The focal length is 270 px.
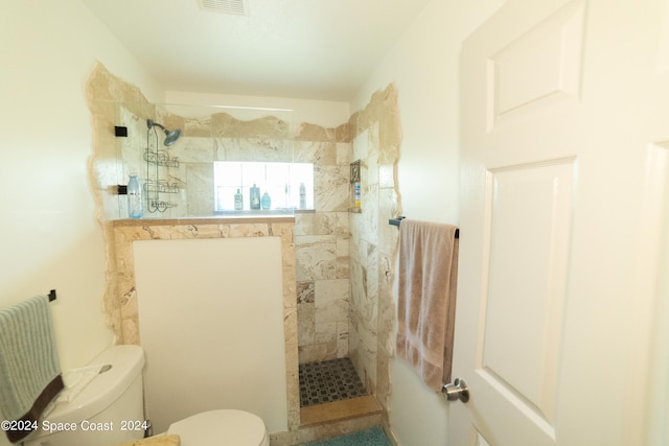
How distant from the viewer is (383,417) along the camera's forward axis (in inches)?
73.2

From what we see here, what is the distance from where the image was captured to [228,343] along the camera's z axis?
1631mm

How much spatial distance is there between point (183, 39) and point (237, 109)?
516mm

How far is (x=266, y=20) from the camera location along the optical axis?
1.36 metres

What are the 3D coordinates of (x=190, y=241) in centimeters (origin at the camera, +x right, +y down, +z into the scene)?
(-83, 11, 155)

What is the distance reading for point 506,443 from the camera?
27.1 inches

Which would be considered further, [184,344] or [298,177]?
[298,177]

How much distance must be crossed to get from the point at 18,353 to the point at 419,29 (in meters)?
2.04

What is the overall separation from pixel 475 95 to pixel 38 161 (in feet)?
5.07

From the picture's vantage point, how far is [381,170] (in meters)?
1.83

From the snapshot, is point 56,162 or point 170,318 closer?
point 56,162

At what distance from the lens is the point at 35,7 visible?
0.98m

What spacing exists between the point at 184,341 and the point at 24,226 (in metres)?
0.96

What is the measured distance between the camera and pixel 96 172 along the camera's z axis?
135 centimetres

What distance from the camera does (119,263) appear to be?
4.84 feet

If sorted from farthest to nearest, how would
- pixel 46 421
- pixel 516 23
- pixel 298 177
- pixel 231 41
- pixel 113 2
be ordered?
pixel 298 177 → pixel 231 41 → pixel 113 2 → pixel 46 421 → pixel 516 23

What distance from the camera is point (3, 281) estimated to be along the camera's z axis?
0.88 meters

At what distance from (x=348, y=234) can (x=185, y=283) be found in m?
1.46

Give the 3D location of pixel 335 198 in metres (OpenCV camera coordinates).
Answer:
(0.00, -0.23, 2.54)

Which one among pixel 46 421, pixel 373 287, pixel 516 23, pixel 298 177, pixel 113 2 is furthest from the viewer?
pixel 298 177

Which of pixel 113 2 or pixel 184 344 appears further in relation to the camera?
pixel 184 344

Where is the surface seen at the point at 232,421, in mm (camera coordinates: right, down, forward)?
(-522, 1018, 1371)

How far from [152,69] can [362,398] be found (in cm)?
282
